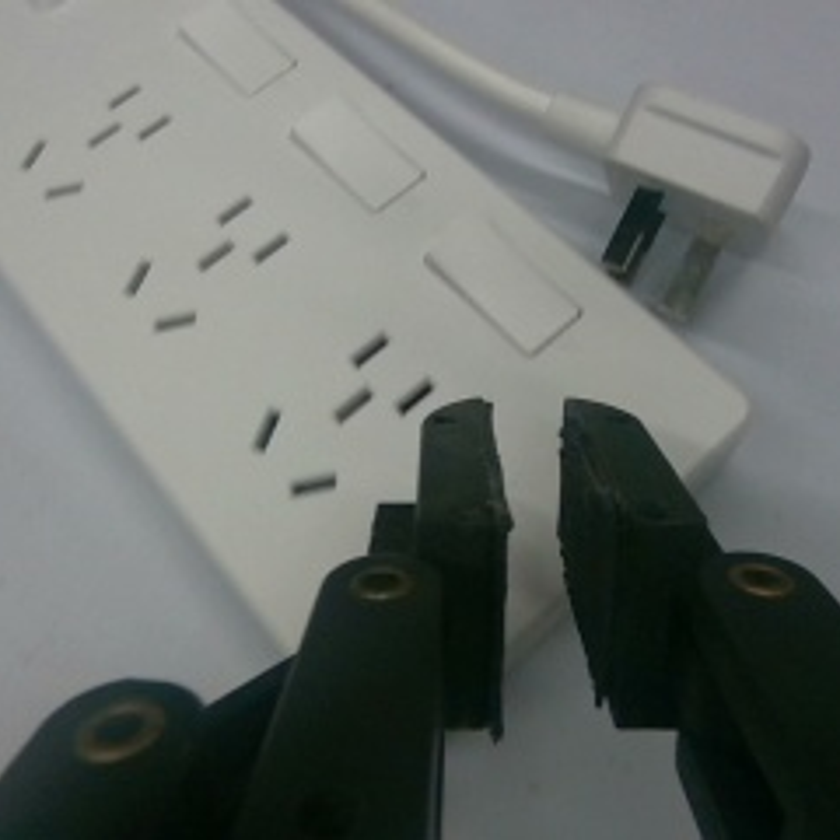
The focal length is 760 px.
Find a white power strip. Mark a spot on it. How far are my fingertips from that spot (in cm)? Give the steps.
Where the fingertips would meet: pixel (517, 463), depth ≈ 11.2 cm
White power strip: pixel (292, 285), depth ≈ 14.4 cm
Ahead = object depth − fingertip depth = 14.4 − 11.2 = 3.2 cm
Right of the fingertips ≈ -4.0 cm
Down from the fingertips ≈ -3.2 cm
Total distance = √(ahead² + right² + down²) = √(3.2² + (-4.0)² + (-3.2)²) = 6.0 cm
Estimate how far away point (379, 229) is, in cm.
14.7
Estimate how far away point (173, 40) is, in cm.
17.5
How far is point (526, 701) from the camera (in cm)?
13.3
